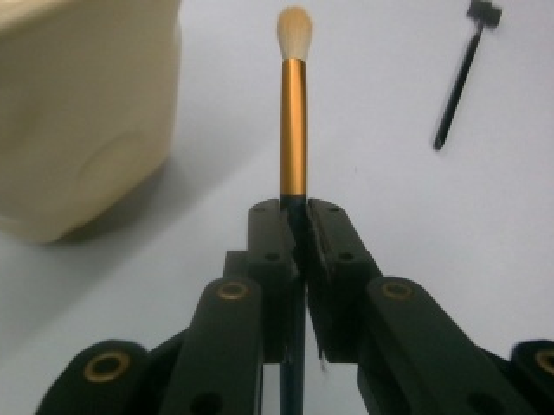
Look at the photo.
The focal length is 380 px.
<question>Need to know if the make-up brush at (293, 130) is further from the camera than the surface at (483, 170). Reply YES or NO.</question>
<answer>NO.</answer>
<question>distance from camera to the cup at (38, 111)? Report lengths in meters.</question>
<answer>That's 0.085 m.</answer>
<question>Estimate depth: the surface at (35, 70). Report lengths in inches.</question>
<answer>Depth: 3.0 in.</answer>
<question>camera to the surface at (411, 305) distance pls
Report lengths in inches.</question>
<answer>The camera is 2.7 in from the surface at (411, 305).</answer>
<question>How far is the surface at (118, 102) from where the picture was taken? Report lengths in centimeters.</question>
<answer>Close to 10.7 cm.</answer>
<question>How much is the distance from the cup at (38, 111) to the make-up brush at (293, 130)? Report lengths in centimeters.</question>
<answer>Estimated: 6.0 cm.</answer>
